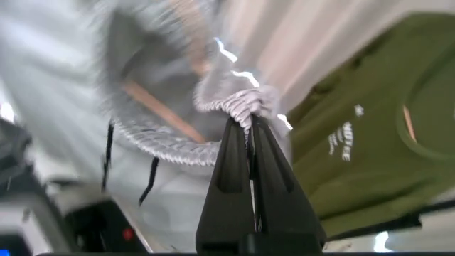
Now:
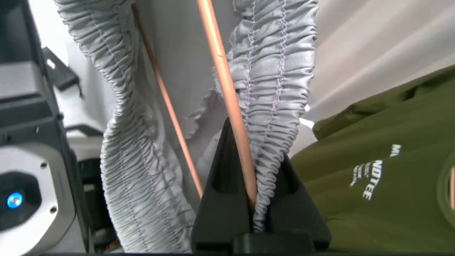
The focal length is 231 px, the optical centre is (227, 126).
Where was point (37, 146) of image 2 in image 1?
[15, 197]
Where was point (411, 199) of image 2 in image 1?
[383, 145]
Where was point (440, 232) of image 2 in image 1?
[412, 163]
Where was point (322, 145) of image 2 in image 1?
[298, 129]
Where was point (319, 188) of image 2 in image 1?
[305, 166]
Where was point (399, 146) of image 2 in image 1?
[360, 108]
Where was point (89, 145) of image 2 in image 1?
[68, 196]
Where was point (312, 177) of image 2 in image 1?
[296, 160]
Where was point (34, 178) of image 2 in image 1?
[19, 232]
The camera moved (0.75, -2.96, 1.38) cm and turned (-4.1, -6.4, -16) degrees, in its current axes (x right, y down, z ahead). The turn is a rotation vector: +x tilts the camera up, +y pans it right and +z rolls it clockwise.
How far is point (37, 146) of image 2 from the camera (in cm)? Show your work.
Same point in image 1: (15, 197)
Lens distortion: too large to triangulate
Depth ~ 31.3 cm
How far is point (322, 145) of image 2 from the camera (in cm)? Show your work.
Same point in image 1: (298, 129)
Lens distortion: small
Corrected for the turn = (298, 129) rotated by (4.1, 6.4, 16) degrees = (325, 136)
Disparity in y = 136 - 145 = -9 px, too small to triangulate
Depth ~ 71.3 cm
